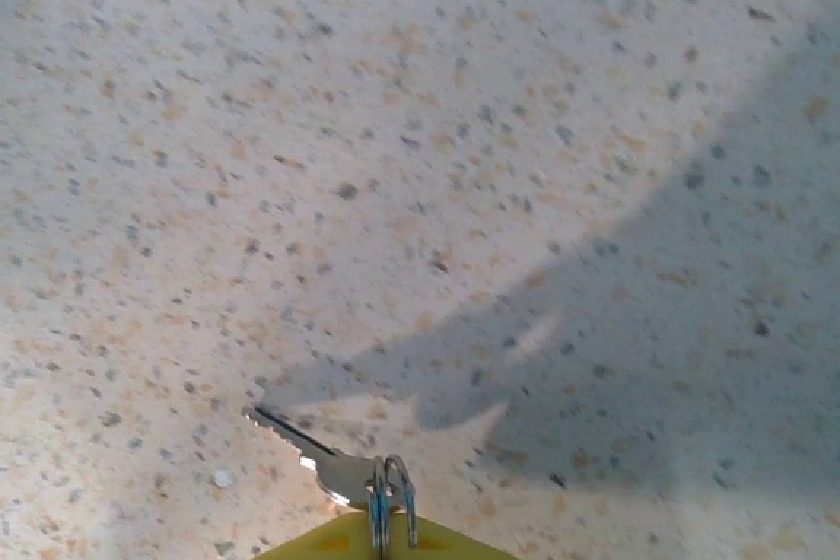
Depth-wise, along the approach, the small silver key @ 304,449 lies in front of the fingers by 2.1 centimeters.
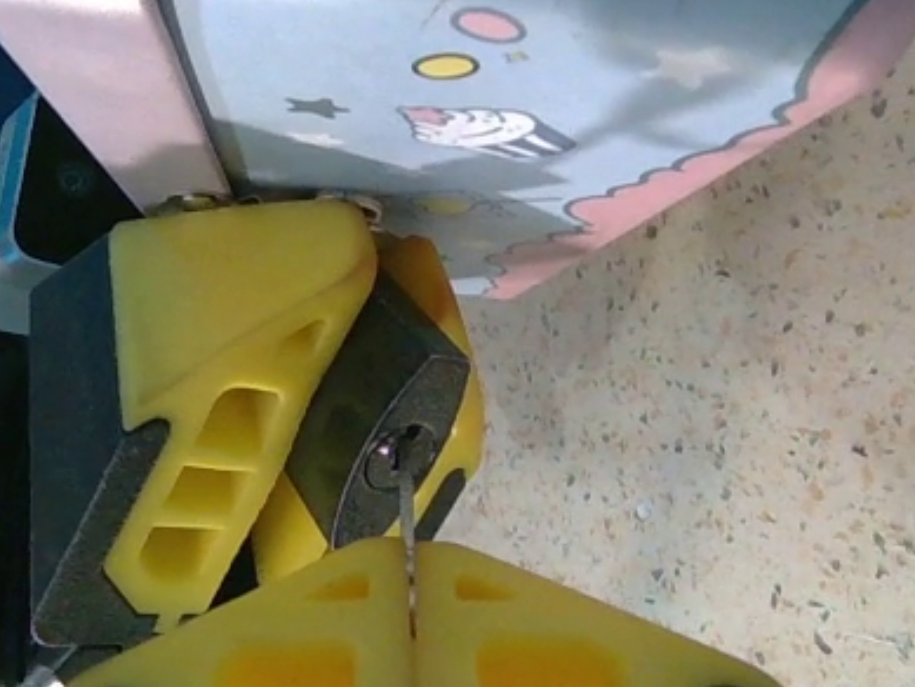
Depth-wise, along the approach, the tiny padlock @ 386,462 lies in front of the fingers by 2.9 centimeters.
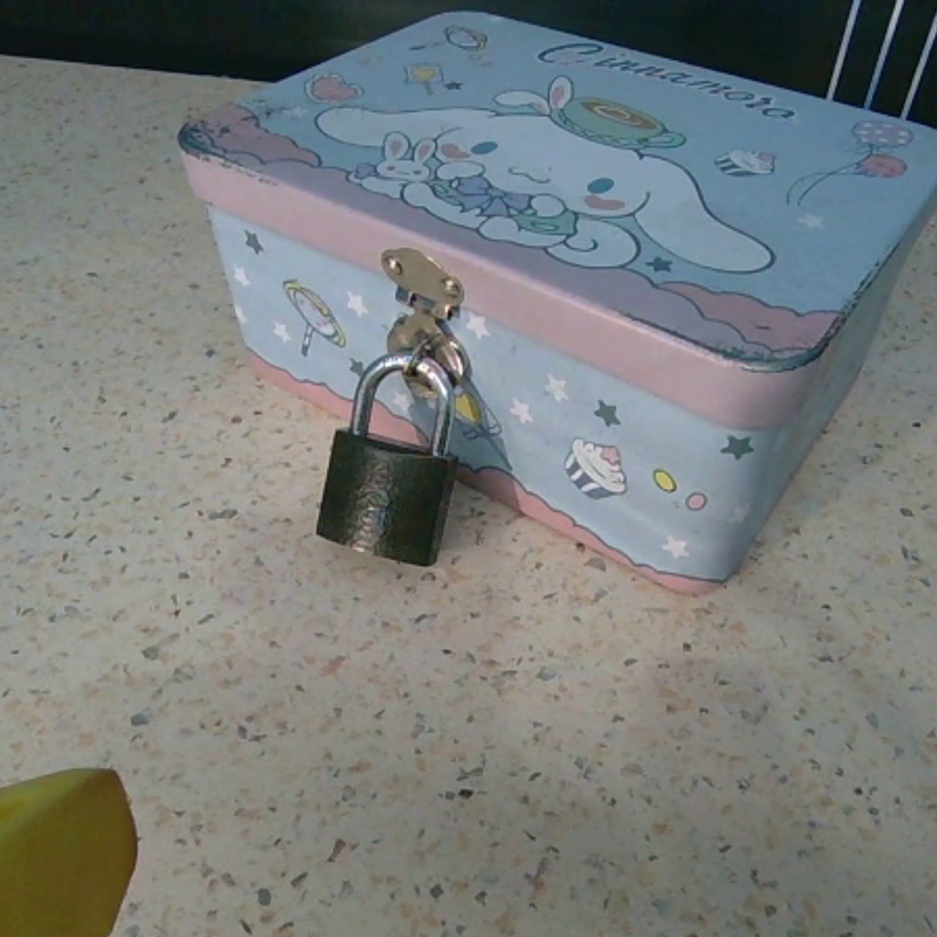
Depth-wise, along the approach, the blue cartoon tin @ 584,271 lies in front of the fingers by 10.5 centimeters.
